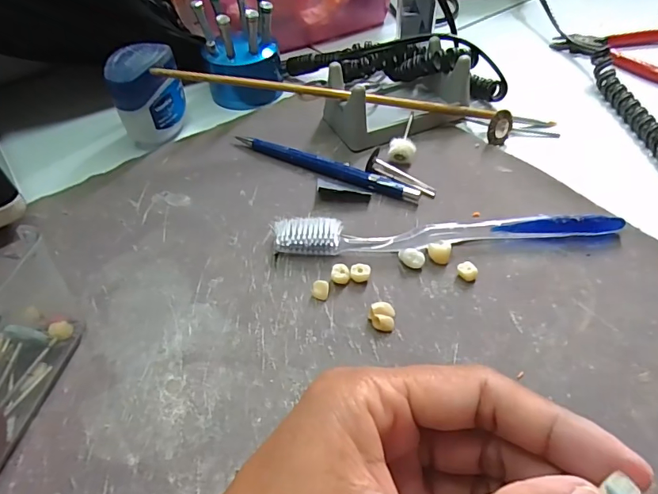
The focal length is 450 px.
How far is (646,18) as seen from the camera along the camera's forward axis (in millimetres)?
435

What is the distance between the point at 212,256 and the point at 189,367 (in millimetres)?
67

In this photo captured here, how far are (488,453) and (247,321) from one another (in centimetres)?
12.6

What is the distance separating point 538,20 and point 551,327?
359 millimetres

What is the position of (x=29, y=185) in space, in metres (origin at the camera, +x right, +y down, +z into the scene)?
(-0.189, -0.038, 0.289)

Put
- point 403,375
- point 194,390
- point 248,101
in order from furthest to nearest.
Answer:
point 248,101
point 194,390
point 403,375

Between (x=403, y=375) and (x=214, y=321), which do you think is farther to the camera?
(x=214, y=321)

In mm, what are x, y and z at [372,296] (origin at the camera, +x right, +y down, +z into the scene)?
(22, 25, 230)

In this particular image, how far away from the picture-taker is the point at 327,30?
42.9 cm

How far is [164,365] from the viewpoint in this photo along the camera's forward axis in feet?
0.68

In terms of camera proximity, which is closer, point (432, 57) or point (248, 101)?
point (432, 57)

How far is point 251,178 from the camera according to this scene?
29.8cm

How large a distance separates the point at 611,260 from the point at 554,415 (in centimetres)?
15.3

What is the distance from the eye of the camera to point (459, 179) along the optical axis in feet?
0.94

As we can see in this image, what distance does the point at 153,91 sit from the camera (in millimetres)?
297

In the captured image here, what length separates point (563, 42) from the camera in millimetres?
405

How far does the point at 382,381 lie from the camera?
13.4cm

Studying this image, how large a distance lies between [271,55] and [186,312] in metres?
0.22

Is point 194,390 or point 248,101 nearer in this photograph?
point 194,390

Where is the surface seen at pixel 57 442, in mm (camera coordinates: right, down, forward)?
(-111, 80, 186)

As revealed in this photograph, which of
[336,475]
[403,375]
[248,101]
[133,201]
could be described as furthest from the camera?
[248,101]

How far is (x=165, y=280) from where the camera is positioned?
0.24 m

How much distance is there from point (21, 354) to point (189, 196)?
128 mm
